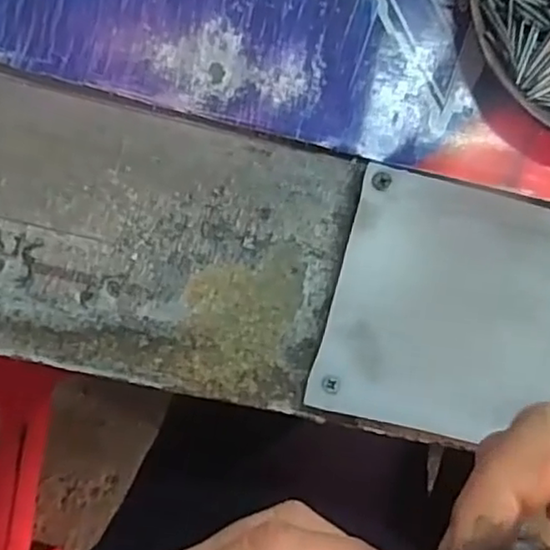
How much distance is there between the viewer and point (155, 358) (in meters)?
0.256

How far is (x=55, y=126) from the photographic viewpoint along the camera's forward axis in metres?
0.264

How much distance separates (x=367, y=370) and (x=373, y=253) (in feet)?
0.142

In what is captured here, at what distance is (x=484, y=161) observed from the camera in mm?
249

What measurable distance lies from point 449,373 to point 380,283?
0.041m

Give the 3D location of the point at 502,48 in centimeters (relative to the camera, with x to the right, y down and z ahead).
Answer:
(8.6, -8.5, 24.1)

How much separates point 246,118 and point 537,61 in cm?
11.2

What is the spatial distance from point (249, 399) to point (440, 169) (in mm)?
114

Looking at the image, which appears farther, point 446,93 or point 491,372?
point 446,93

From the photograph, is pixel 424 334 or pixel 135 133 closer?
pixel 424 334

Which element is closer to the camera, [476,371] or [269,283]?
[476,371]

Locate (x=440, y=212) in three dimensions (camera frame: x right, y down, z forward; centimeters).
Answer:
(6.2, -2.4, 24.3)

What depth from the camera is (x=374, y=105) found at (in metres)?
0.256

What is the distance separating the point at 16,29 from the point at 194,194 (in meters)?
0.090

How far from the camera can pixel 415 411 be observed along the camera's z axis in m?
0.237

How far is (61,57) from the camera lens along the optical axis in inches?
10.39

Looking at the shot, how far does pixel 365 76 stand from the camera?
25.7 centimetres

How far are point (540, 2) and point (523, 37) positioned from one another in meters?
0.015

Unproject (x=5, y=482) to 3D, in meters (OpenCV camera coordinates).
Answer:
(-0.286, 0.225, 0.760)

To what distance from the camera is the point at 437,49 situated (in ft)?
0.843

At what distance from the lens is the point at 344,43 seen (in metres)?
0.259
